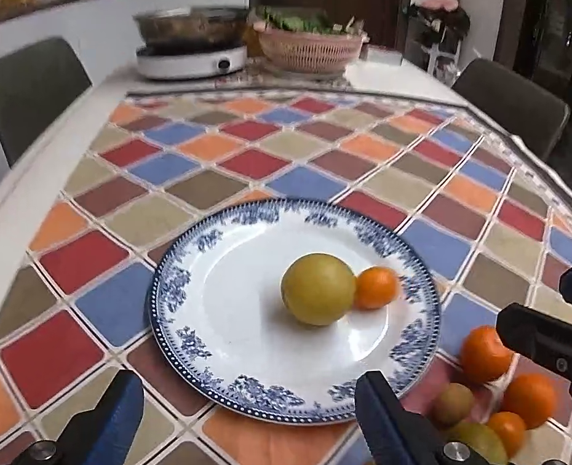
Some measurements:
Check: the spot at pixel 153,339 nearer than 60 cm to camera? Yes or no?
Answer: Yes
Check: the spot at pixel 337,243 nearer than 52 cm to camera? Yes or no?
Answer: Yes
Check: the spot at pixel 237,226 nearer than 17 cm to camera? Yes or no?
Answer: No
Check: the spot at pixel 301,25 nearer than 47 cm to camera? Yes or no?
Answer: No
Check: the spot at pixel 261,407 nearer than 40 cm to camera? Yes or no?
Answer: Yes
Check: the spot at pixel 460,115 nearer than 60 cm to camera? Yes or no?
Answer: No
